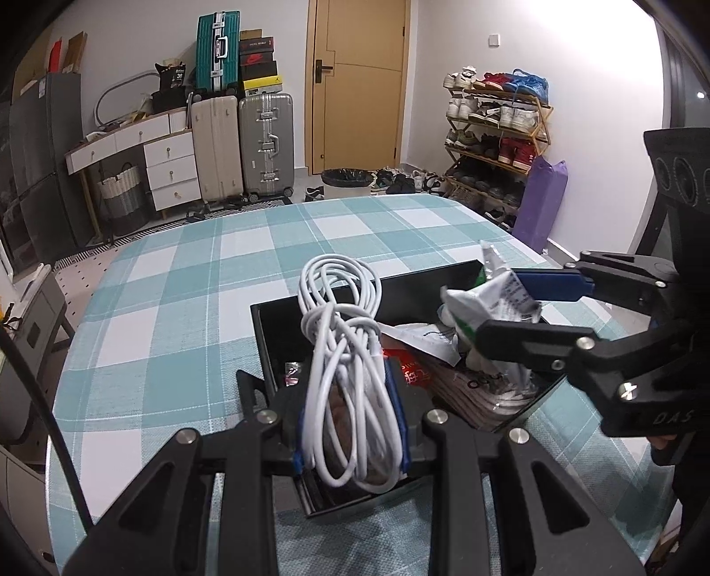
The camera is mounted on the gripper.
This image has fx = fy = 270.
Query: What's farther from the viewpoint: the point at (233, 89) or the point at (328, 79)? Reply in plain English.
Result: In terms of distance to the camera, between the point at (233, 89) and the point at (328, 79) the larger belongs to the point at (328, 79).
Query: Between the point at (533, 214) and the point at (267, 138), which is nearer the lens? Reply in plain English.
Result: The nearer to the camera, of the point at (267, 138) and the point at (533, 214), is the point at (533, 214).
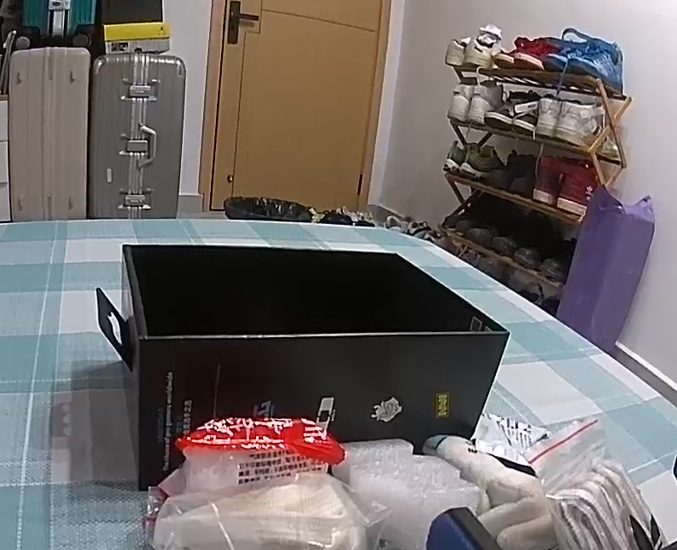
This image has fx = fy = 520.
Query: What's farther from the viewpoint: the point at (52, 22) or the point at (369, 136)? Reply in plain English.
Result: In terms of distance to the camera, between the point at (52, 22) and the point at (369, 136) the larger belongs to the point at (369, 136).
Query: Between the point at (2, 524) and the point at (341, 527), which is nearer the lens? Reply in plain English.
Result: The nearer to the camera, of the point at (341, 527) and the point at (2, 524), is the point at (341, 527).
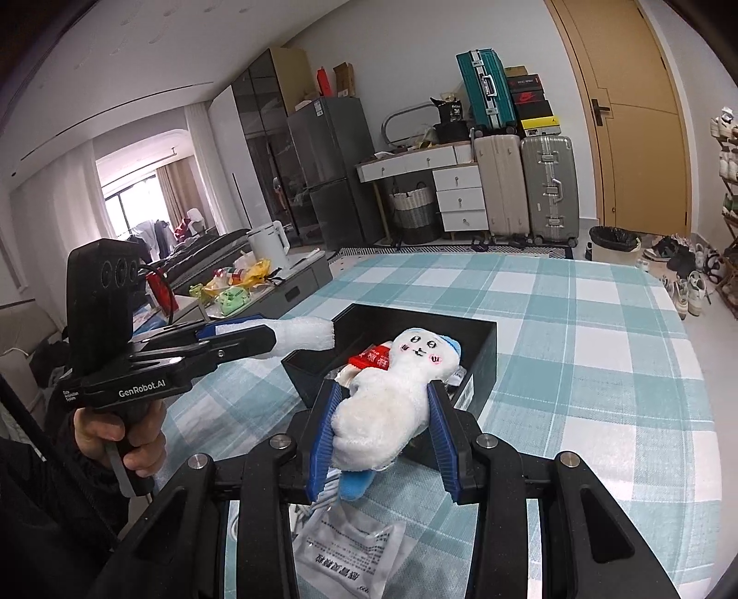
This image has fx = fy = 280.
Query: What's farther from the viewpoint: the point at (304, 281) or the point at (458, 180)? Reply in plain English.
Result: In terms of distance to the camera, between the point at (304, 281) and the point at (458, 180) the larger belongs to the point at (458, 180).
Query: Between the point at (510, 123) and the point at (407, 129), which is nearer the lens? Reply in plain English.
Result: The nearer to the camera, of the point at (407, 129) and the point at (510, 123), is the point at (510, 123).
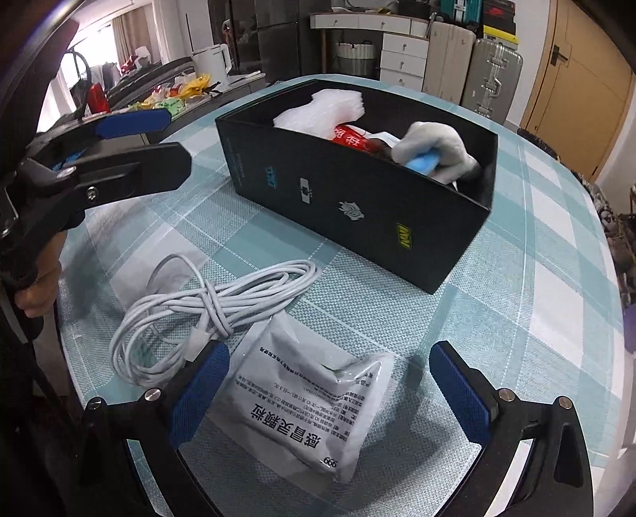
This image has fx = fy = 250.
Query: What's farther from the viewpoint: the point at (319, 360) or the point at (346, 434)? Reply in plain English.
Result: In terms of distance to the camera, between the point at (319, 360) and the point at (346, 434) the larger belongs to the point at (319, 360).
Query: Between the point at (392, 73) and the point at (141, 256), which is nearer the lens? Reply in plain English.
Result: The nearer to the camera, of the point at (141, 256) and the point at (392, 73), is the point at (141, 256).
